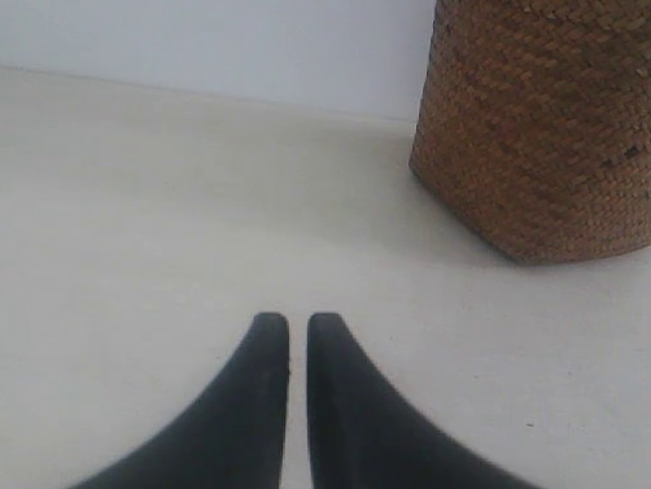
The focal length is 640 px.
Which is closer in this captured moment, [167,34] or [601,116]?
[601,116]

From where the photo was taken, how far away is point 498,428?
1.188ft

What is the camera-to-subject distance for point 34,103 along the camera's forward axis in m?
0.596

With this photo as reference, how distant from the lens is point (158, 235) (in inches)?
17.95

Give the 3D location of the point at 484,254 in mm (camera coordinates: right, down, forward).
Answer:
(123, 8, 501)

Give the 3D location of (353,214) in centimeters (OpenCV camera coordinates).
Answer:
(2.3, -2.4, 51.9)

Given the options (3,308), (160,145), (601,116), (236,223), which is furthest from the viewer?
(160,145)

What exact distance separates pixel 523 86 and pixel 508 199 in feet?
0.277

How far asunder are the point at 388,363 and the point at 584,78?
8.52 inches

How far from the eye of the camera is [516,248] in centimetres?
48.3

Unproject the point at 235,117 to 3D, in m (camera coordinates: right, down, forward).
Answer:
(-0.091, -0.128, 0.633)

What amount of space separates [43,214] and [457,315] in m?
0.300

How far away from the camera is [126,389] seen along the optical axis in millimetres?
342

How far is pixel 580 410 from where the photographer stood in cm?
38.4

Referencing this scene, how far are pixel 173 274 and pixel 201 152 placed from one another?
0.176 meters

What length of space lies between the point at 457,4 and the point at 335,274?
21.0cm

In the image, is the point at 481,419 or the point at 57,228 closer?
the point at 481,419

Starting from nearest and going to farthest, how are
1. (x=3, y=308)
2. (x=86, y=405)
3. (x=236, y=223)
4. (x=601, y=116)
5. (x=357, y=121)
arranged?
(x=86, y=405), (x=3, y=308), (x=601, y=116), (x=236, y=223), (x=357, y=121)

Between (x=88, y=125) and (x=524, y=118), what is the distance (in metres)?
0.379

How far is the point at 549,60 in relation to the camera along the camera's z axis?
0.410 m

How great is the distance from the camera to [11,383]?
1.094 ft

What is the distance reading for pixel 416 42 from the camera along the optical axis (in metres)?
0.621
